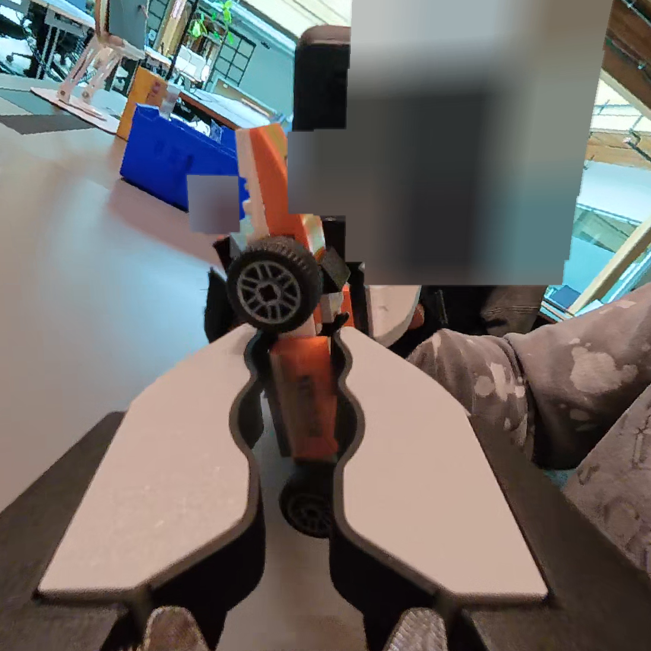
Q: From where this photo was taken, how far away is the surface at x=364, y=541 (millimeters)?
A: 67 mm from the camera.
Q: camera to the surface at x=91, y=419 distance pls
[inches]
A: 9.4 in.
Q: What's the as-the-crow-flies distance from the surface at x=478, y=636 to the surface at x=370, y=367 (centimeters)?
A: Just about 6.0 cm.
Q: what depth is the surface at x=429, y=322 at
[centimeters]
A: Close to 90.6 cm.
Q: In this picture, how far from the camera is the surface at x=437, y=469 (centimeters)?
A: 8.1 cm or so.
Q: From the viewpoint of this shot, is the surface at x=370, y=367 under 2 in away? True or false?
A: False.
